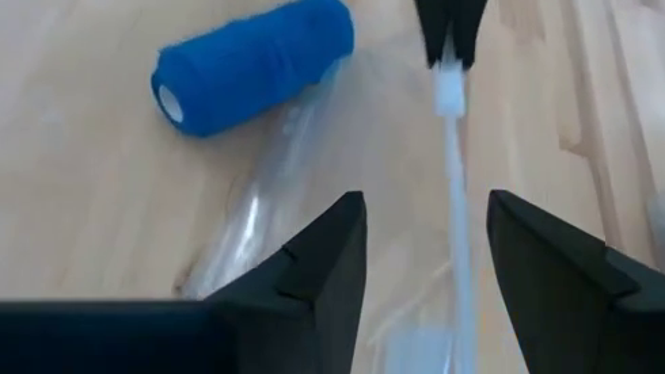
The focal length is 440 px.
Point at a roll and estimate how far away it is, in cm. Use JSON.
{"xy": [232, 71], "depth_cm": 19.7}
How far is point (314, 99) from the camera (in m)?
0.26
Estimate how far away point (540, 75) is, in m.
0.34
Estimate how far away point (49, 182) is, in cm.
18.9
